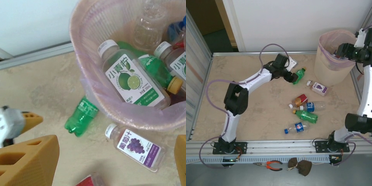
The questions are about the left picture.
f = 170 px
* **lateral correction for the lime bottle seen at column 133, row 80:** Right.
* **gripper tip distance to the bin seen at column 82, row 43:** 20.7cm.
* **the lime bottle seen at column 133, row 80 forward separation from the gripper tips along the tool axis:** 18.7cm.
